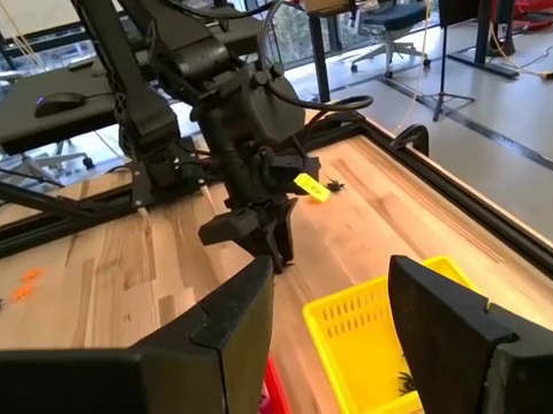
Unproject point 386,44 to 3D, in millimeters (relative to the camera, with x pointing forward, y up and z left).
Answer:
(3203, 1431, -969)

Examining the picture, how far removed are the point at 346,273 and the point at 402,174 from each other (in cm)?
22.0

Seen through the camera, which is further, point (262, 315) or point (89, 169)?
point (89, 169)

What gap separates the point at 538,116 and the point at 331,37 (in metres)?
1.91

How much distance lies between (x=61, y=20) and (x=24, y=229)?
263.0 cm

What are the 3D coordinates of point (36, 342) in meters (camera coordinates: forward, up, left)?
(0.462, -0.162, 0.286)

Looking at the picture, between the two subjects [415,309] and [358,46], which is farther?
[358,46]

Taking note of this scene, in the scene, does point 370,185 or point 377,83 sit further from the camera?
point 377,83

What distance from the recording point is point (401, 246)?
0.46 meters

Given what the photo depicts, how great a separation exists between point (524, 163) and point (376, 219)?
1831 millimetres

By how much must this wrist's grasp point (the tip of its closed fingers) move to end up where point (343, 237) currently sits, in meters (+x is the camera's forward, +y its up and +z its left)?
(0.384, -0.022, -0.072)

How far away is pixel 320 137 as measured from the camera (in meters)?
0.70

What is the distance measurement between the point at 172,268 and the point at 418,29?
11.903 ft

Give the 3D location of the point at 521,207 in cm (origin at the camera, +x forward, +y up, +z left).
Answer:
(164.3, -0.3, -113.3)

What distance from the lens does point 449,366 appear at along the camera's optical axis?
0.226 ft

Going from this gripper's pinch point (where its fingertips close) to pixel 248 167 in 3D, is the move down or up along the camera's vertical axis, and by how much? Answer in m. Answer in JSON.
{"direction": "up", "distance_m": 0.062}

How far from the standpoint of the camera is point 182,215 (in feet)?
2.02

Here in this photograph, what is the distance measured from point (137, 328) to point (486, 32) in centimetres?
345.4

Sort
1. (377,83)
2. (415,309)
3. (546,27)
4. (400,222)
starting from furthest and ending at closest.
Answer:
1. (546,27)
2. (377,83)
3. (400,222)
4. (415,309)

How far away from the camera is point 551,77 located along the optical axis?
2.61 metres

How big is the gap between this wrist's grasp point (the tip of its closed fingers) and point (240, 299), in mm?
41

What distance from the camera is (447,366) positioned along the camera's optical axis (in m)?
0.07

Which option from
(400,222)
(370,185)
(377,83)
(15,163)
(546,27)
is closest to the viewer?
(400,222)

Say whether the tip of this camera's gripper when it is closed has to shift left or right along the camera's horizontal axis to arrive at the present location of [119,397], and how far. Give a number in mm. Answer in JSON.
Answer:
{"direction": "left", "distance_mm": 33}

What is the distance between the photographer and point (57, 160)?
9.256 ft

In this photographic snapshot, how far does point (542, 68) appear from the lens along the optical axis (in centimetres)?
275.4

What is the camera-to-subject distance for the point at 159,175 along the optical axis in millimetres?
629
